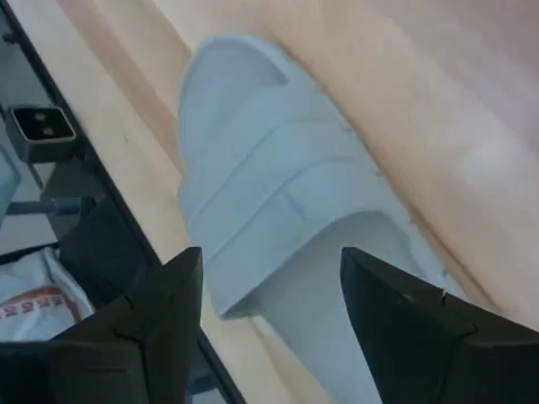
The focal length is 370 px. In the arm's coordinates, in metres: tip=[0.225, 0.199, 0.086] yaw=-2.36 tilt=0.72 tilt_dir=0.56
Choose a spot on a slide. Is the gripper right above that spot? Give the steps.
Slide: pixel (271, 192)
Where the gripper would land: (350, 227)
Error right in the picture ≈ -0.033 m
Error up in the picture ≈ 0.011 m
Picture right, in the arm's axes = (cos(yaw), sin(yaw)) = (cos(-2.36), sin(-2.36)) = (-0.710, -0.704)
Picture up, in the arm's axes = (-sin(yaw), cos(yaw)) = (0.704, -0.710)
Move = error right × picture right + error up × picture up = -0.033 × (-0.710, -0.704) + 0.011 × (0.704, -0.710) = (0.031, 0.015) m
New position = tip + move = (0.225, 0.199) + (0.031, 0.015) = (0.256, 0.214) m
Length of the move = √(0.031² + 0.015²) = 0.034 m
Lined up (within 0.02 m)? 0.034 ≥ 0.02, so no
